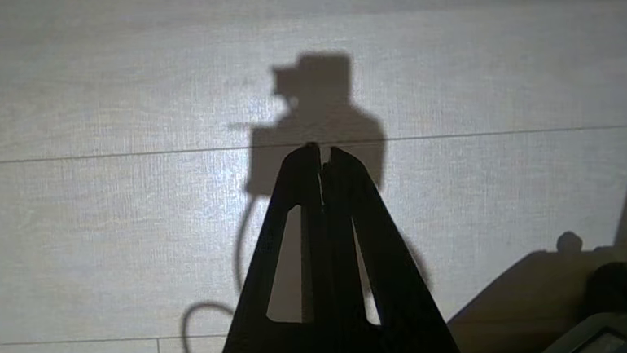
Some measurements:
The real-world distance between the surface at <501, 126> and the surface at <622, 271> is approximately 0.174 meters.
The z-distance from the camera to the surface at <475, 16> is 0.546 meters.
The surface at <85, 183> and the surface at <120, 315> are 0.146 meters apart.
